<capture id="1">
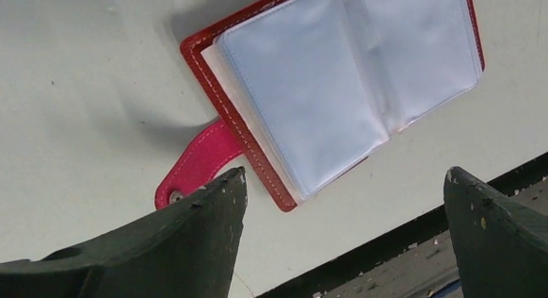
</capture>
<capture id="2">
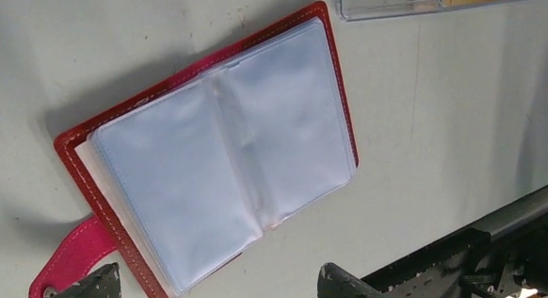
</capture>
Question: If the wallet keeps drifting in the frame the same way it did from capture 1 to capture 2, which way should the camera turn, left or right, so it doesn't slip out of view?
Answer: Left.

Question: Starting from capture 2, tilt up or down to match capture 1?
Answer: Down.

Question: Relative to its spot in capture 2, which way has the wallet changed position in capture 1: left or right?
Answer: Right.

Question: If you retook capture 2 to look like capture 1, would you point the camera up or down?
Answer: Down.

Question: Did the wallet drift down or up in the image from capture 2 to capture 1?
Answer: Up.

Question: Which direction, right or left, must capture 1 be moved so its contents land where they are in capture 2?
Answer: Left.

